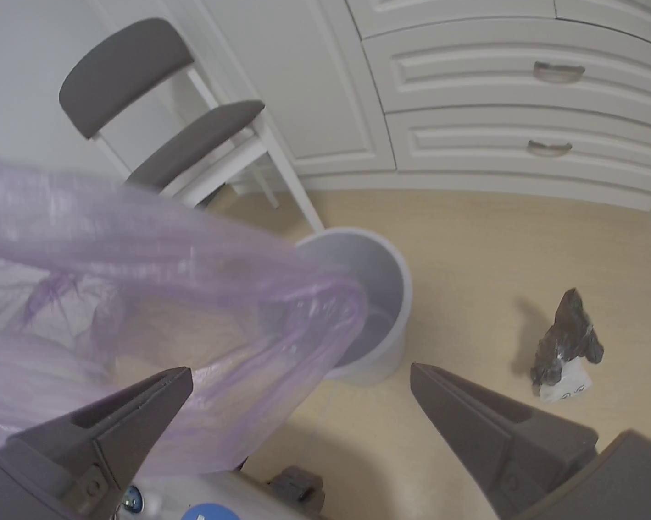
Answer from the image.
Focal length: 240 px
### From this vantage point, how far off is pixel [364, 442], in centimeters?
approximately 37.6 centimeters

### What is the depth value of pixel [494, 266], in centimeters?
approximately 48.3 centimeters

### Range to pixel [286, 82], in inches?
approximately 20.9 inches

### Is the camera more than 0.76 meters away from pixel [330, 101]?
no

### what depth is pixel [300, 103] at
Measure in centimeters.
approximately 57.9 centimeters

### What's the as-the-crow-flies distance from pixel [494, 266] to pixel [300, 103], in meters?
approximately 0.638 meters

